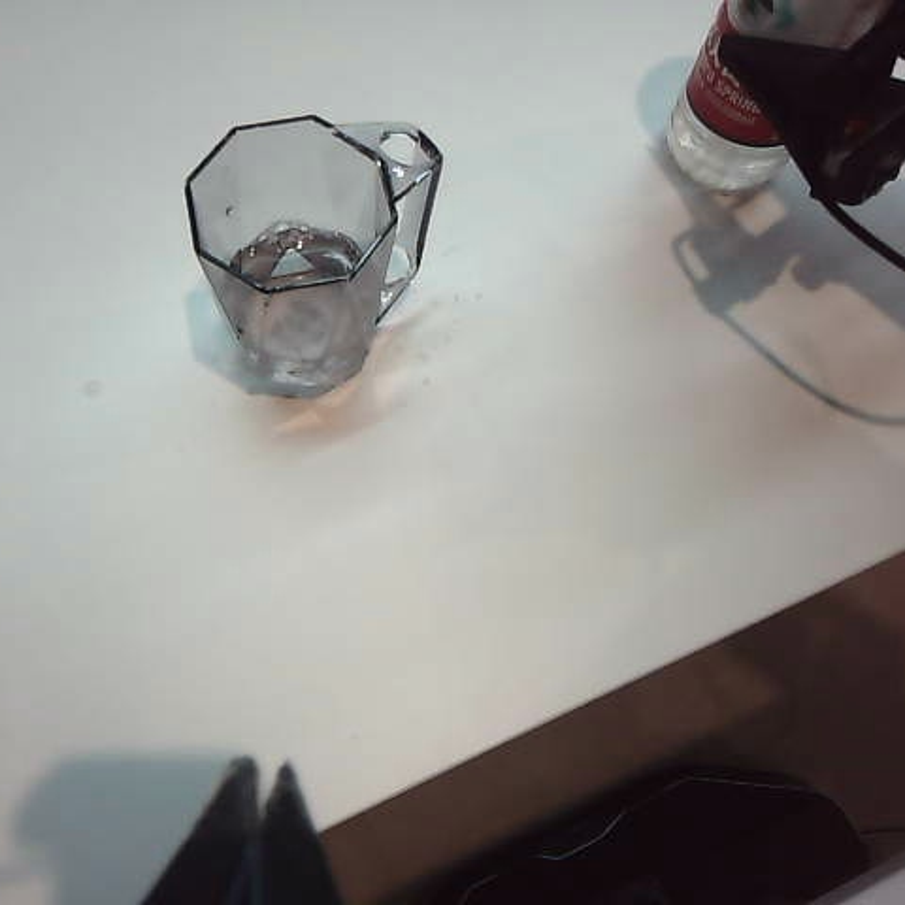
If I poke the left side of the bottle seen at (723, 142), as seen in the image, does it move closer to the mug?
no
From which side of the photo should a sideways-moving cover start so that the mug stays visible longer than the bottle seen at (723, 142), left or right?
right
